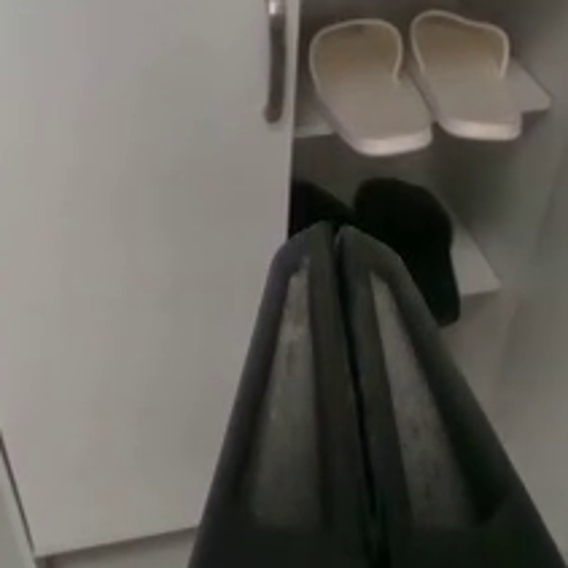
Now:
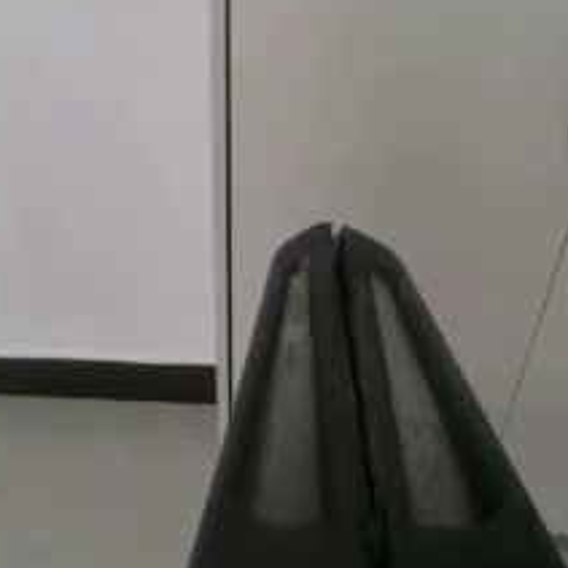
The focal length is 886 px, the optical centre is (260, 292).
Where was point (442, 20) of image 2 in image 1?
[111, 21]
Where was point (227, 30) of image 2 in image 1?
out of view
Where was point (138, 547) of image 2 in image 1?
out of view
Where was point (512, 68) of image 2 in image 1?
[193, 60]
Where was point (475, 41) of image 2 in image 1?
[149, 38]
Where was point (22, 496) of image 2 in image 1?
out of view
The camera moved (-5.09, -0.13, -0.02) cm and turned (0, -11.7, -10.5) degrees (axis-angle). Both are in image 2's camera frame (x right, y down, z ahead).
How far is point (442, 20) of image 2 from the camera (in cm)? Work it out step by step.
Match in image 1: (111, 21)
Lens distortion: small
Without the rotation = (111, 21) rotated by (0, 11.7, 10.5) degrees = (344, 17)
Parallax in x = 344 - 442 = -98 px
Pixels from centre = 344 - 260 = 84 px
Depth = (focal length * move right - pixels from centre * move ahead) / parallax = (886 * (-5.09) - 84 * (-0.02)) / (-98) = (-4509.74 - (-1.68)) / (-98) = -4508.06 / (-98) = 46.0 cm
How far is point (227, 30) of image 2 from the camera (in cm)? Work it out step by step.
Match in image 1: out of view, so can't triangulate
Estimated depth: about 45.1 cm
